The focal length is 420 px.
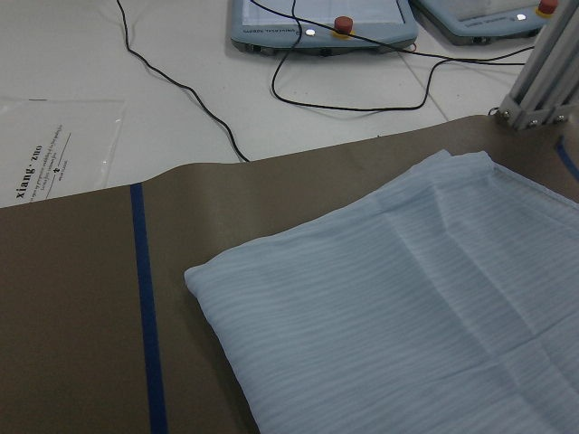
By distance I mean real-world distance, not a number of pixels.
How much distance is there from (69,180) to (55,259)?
210 millimetres

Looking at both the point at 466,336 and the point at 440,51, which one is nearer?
the point at 466,336

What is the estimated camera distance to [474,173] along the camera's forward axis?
0.377 m

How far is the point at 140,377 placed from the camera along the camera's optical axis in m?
0.277

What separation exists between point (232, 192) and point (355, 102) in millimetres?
315

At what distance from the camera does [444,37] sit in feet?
2.332

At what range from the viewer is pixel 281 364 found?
11.10 inches

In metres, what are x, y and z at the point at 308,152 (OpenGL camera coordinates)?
(0.017, 0.064, -0.402)

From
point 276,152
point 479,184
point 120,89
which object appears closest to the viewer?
point 479,184

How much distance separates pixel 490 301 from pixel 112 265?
0.289m

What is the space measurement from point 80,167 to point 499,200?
0.467 meters

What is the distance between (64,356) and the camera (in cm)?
28.3

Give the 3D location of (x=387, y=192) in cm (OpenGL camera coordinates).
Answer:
(8.1, 2.3, -35.1)

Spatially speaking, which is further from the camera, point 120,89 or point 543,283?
point 120,89

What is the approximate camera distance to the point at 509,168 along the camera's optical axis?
397 millimetres

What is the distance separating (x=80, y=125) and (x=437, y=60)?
0.543 metres

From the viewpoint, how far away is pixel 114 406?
266mm

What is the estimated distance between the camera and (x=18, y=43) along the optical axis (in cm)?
66.9

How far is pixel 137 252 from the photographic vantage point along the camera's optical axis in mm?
332

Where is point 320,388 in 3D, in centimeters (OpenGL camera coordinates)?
(2.0, -11.1, -27.7)

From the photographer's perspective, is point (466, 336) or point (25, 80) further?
point (25, 80)

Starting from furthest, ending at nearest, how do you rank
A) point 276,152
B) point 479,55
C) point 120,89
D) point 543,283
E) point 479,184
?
point 479,55
point 120,89
point 276,152
point 479,184
point 543,283

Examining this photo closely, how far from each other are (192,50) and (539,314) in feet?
1.974
